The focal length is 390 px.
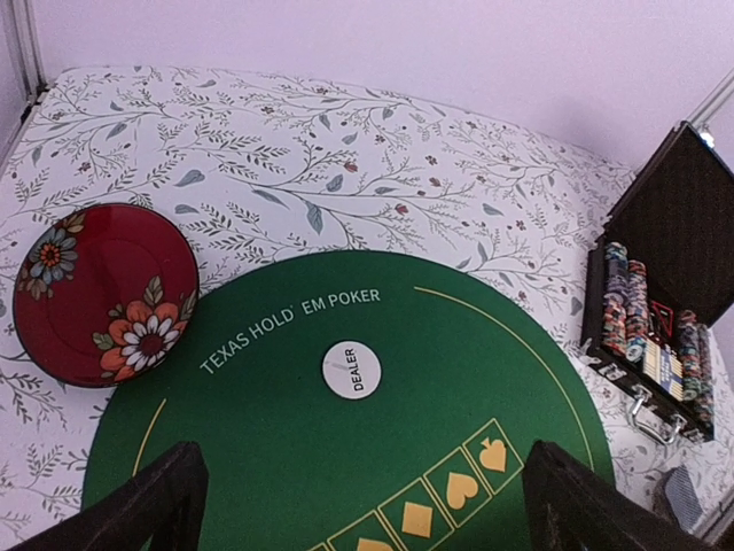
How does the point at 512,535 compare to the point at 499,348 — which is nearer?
the point at 512,535

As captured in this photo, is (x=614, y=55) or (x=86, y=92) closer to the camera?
(x=86, y=92)

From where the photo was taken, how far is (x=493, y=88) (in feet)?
1.805

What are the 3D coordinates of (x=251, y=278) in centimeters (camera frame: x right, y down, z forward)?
(-9.3, 0.6, 31.5)

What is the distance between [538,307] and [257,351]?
30.3 cm

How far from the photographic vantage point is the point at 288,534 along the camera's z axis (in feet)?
0.729

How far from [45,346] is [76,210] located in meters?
0.136

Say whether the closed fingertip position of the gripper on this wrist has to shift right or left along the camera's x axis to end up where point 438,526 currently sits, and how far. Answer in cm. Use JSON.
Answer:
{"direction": "right", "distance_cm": 5.8}

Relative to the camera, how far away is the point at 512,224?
46.6 centimetres

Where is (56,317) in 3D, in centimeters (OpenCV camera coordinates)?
(-23.4, 3.6, 23.4)

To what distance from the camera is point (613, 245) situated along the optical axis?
466 millimetres

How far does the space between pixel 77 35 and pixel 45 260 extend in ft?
1.059

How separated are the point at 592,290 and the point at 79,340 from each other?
53.8 cm

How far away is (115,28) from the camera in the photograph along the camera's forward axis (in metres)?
0.354

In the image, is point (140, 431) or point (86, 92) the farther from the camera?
point (86, 92)

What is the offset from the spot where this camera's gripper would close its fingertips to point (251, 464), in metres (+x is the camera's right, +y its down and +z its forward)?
(-0.078, 0.082, 0.147)

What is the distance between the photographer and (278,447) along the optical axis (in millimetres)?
253

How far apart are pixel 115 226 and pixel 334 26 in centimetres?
35.6

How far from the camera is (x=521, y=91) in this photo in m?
0.557

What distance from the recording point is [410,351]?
327 mm

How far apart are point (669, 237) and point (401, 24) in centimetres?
48.5

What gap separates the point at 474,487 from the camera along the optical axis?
0.916 ft

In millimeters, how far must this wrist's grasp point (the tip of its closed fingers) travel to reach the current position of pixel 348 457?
191

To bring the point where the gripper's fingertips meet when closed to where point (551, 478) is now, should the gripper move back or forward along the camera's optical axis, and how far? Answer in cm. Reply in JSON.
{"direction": "back", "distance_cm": 1.7}

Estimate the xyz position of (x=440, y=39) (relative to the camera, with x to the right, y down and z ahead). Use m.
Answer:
(0.107, -0.318, 0.468)

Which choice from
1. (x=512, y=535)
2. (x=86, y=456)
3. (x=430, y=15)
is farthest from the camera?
(x=430, y=15)

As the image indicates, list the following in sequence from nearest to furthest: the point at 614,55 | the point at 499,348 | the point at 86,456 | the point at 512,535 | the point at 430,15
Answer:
the point at 86,456
the point at 512,535
the point at 499,348
the point at 430,15
the point at 614,55
